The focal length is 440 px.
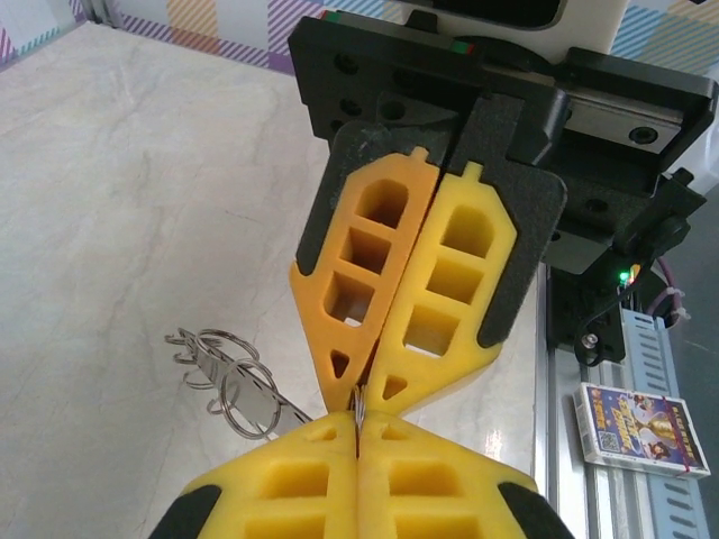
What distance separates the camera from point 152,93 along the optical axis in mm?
578

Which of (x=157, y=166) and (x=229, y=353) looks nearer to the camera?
(x=229, y=353)

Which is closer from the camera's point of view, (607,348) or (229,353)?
(229,353)

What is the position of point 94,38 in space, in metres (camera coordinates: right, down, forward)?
(-0.383, -0.345, 0.648)

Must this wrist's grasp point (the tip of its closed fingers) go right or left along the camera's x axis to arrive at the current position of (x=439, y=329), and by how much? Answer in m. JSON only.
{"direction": "right", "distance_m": 0.019}

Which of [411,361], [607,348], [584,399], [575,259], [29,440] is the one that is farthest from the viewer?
[607,348]

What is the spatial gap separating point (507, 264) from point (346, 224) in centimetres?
3.6

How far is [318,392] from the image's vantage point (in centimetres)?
35.2

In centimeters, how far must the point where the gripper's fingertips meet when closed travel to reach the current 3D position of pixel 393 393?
1.3

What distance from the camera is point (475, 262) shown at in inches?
3.73

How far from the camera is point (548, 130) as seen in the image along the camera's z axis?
9.7 centimetres

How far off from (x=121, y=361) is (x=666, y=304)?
0.525 m

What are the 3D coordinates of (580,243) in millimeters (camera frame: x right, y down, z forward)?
(69, -9, 134)

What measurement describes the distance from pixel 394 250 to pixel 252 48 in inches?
29.24

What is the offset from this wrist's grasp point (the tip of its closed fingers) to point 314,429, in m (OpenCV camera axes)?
(-0.008, -0.006, -0.012)

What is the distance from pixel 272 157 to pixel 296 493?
1.615ft

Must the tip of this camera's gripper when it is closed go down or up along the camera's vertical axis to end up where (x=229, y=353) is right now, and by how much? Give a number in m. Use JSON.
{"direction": "down", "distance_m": 0.032}

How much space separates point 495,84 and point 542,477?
1.063 feet

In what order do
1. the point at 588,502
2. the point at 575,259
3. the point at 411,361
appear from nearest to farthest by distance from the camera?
the point at 411,361 → the point at 575,259 → the point at 588,502

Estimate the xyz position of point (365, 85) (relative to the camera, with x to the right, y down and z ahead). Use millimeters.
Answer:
(3, -49, 115)

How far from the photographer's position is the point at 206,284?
0.403 metres

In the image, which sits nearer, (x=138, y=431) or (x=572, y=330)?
(x=138, y=431)

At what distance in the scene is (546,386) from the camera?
0.380 m

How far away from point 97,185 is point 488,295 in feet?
1.591

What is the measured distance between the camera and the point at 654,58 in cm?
57.4

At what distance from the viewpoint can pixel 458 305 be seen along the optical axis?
9.5 centimetres

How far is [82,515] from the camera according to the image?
0.281m
